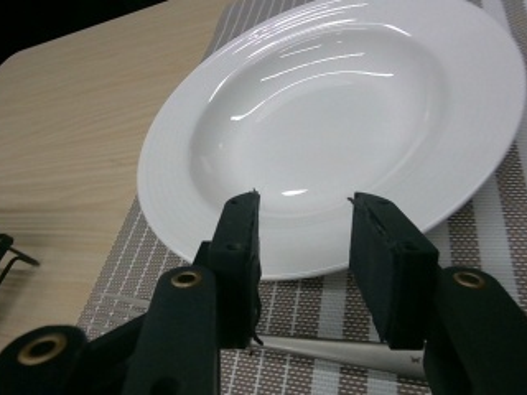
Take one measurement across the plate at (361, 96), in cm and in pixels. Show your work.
True size: about 19.9 cm
Edge pixels: (147, 217), (515, 47)
Size in pixels = sqrt((515 - 147)^2 + (217 - 47)^2) = 405 px
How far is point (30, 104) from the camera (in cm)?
46.7
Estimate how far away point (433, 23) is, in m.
0.201
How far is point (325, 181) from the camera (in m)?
0.200
